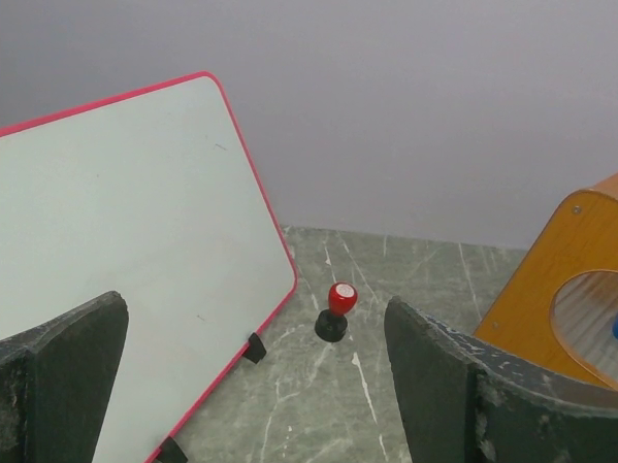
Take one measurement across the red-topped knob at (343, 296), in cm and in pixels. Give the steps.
Real size ~ 4.1 cm
Edges: (343, 283), (343, 316)
Size in pixels = 316 - 283 = 33 px
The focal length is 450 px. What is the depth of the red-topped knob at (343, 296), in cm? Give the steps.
Depth = focal length * real size / size in pixels = 450 * 4.1 / 33 = 55.9 cm
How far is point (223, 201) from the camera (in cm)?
51.1
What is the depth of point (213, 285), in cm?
48.3
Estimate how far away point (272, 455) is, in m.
0.45
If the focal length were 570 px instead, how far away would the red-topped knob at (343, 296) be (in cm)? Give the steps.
Depth = focal length * real size / size in pixels = 570 * 4.1 / 33 = 70.8 cm
